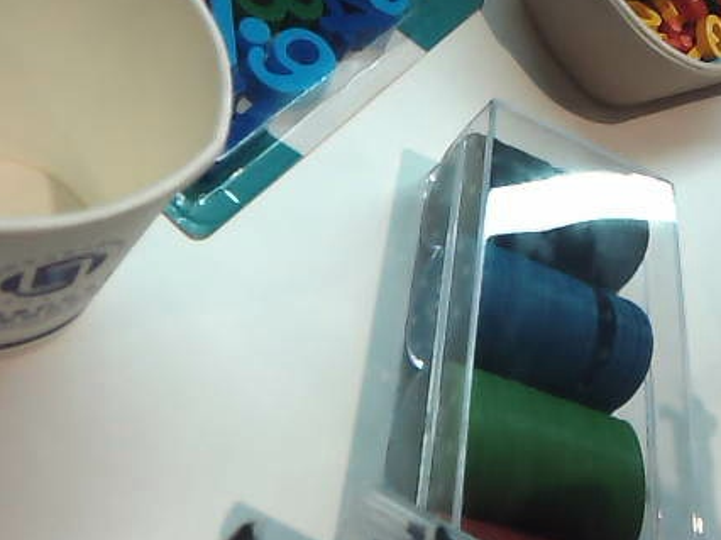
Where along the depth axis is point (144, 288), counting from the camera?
0.209 metres.
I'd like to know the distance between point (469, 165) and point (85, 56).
0.113 metres.
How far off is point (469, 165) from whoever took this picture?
0.232 metres.
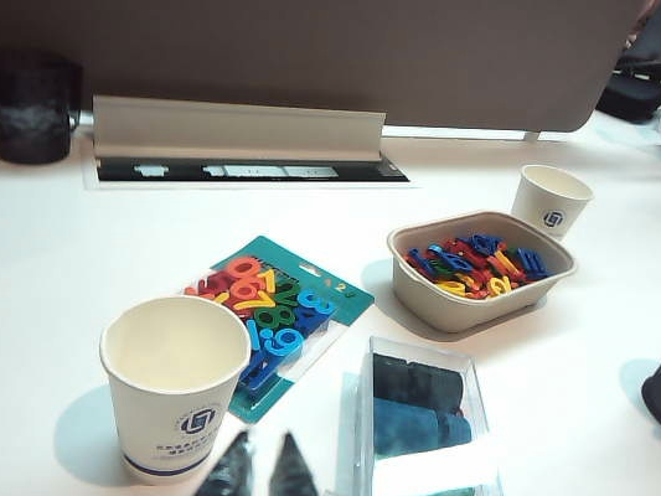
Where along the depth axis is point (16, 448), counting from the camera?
0.315 metres.
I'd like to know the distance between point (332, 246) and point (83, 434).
0.291 metres.
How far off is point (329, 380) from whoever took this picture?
0.409 metres.
